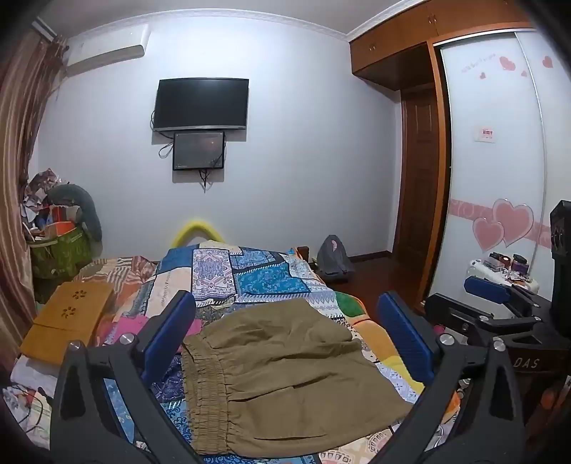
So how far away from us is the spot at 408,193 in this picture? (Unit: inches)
~84.2 in
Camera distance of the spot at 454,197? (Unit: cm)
~109.0 cm
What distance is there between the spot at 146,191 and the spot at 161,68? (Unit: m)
~1.054 m
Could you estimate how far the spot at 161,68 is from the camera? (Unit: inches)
~47.7 in
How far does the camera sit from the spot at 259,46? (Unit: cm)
~142.6 cm
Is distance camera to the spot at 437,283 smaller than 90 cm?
no
